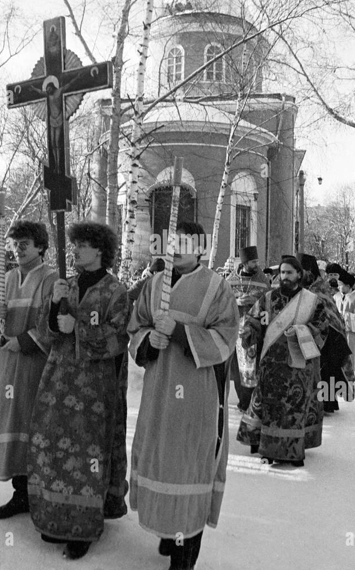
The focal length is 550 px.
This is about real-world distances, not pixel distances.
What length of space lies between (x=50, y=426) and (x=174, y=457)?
0.82 m

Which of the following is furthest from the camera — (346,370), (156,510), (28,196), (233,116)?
(28,196)

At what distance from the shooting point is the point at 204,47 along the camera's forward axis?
861 inches

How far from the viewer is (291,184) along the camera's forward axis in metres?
24.8

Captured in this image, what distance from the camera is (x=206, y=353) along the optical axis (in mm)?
3162

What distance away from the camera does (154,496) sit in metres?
3.13

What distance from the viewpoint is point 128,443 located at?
18.7ft

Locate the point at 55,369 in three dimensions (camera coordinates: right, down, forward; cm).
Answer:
(-77, 53, 351)

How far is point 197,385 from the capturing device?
324cm

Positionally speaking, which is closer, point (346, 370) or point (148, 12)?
point (346, 370)

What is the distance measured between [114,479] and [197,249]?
5.15ft

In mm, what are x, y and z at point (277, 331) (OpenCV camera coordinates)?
(965, 453, 5375)

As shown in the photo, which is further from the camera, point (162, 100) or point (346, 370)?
point (162, 100)

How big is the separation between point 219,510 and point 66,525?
0.90 metres

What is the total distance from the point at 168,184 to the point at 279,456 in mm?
15270

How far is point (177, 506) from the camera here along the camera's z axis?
309 cm

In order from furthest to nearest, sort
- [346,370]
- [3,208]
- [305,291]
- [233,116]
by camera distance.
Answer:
[233,116]
[346,370]
[305,291]
[3,208]

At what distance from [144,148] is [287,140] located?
624 inches

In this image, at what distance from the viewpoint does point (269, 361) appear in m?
5.39

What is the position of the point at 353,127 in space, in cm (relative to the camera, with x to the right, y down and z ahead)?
(484, -436, 1515)

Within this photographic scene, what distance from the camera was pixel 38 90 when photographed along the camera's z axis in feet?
13.0

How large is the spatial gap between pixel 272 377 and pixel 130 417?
2040 mm

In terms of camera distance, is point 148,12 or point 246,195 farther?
point 246,195
